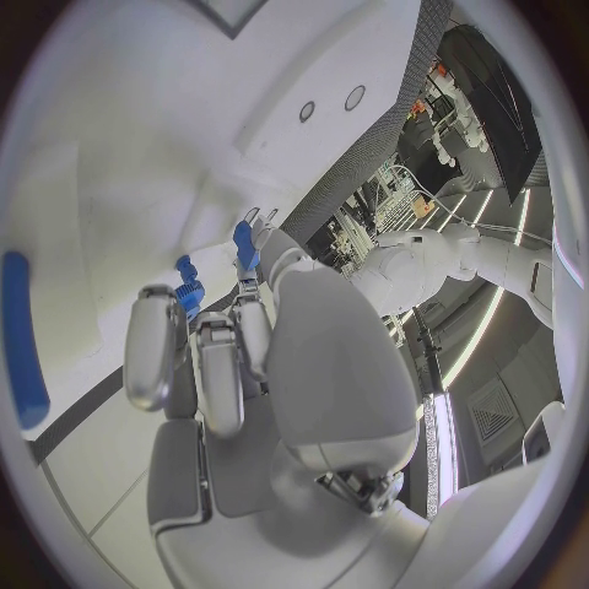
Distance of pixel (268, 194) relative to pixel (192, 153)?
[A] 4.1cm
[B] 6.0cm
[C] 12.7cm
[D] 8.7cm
D
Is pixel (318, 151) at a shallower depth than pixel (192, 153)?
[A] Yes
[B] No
B
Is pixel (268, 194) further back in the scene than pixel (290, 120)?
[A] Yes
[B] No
A
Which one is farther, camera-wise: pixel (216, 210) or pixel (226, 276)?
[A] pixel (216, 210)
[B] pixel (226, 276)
B
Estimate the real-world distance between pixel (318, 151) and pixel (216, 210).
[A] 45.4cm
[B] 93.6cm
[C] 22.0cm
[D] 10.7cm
D
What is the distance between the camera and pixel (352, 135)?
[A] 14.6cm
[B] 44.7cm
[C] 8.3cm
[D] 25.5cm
A
